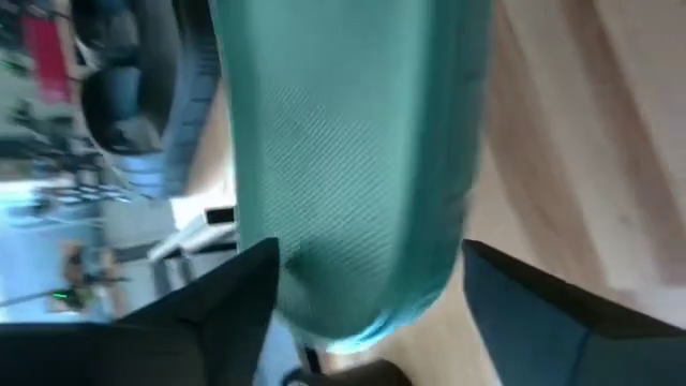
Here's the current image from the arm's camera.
Prompt: From the camera, how far is point (376,56)?
A) 2.1 inches
B) 3.9 inches
Response: B

Prompt: How far away from the viewer does point (145,15) sit?
A) 17.1 inches
B) 10.5 inches
Response: B

Prompt: Next, the distance between point (54,133) and point (77,216).
A) 22.2 inches
B) 10.3 inches
C) 48.2 inches
D) 104.5 inches
Response: C

Prompt: Is point (345,293) more remote from the camera than point (54,133)?
A) Yes
B) No
Response: B

